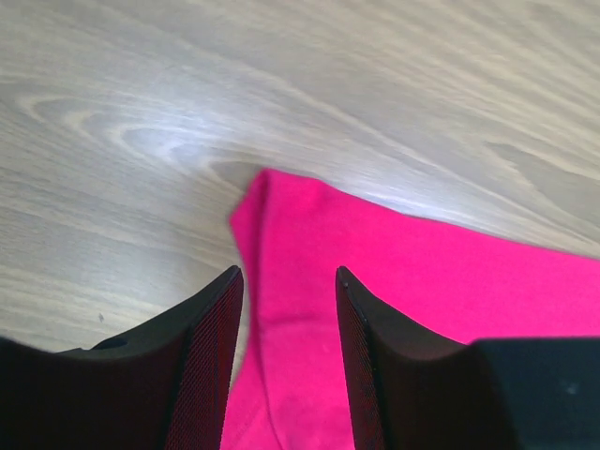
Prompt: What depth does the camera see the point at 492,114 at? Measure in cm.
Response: approximately 24.5 cm

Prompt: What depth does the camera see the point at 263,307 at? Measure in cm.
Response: approximately 23.3 cm

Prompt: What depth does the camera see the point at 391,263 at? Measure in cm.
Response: approximately 24.6 cm

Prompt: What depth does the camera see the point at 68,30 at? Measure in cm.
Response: approximately 18.7 cm

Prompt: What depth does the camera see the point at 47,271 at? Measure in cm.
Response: approximately 20.4 cm

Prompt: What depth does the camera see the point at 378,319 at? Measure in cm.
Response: approximately 9.2 cm

